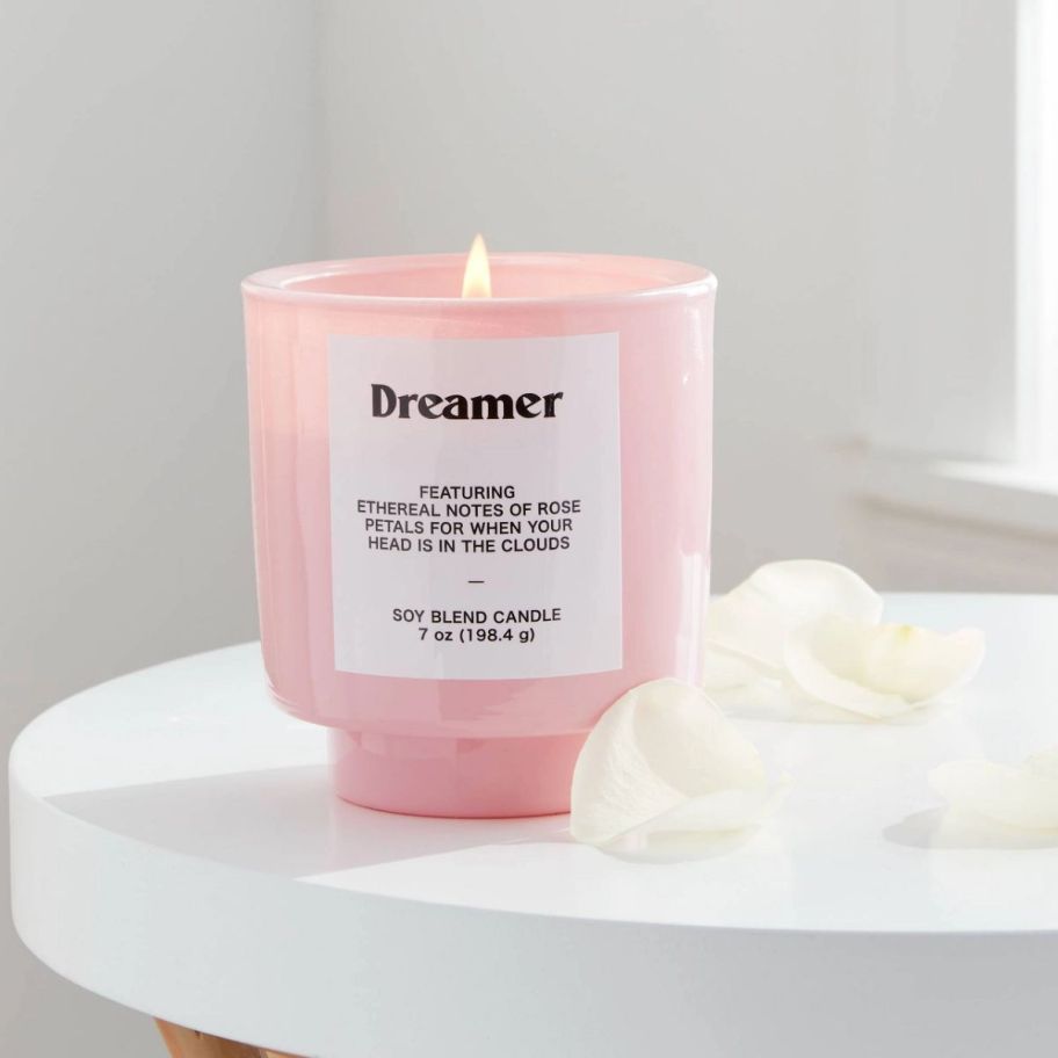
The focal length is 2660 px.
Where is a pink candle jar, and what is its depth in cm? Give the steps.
Location: (475, 509)
Edge pixels: (433, 811), (516, 254)
Span in pixels = √((516 - 433)² + (811 - 254)²) = 563 px
Actual span ≈ 10.2 cm
Depth = focal length · actual span / span in pixels = 2660 · 10.2 / 563 = 48.2 cm
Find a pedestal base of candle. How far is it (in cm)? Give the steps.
Location: (456, 773)
Edge pixels: (333, 770), (572, 775)
Span in pixels = √((572 - 333)² + (775 - 770)²) = 239 px
Actual span ≈ 4.4 cm
Depth = focal length · actual span / span in pixels = 2660 · 4.4 / 239 = 49.0 cm
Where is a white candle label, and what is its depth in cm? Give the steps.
Location: (476, 506)
Edge pixels: (471, 339), (480, 678)
Span in pixels = √((480 - 471)² + (678 - 339)²) = 339 px
Actual span ≈ 6.1 cm
Depth = focal length · actual span / span in pixels = 2660 · 6.1 / 339 = 47.9 cm
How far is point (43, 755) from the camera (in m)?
0.541
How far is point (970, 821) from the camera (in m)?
0.490
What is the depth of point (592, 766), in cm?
47.9
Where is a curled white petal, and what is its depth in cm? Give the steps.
Location: (879, 664)
Edge pixels: (787, 664), (979, 664)
Span in pixels = 979 - 787 = 192 px
Actual span ≈ 4.2 cm
Depth = focal length · actual span / span in pixels = 2660 · 4.2 / 192 = 58.2 cm
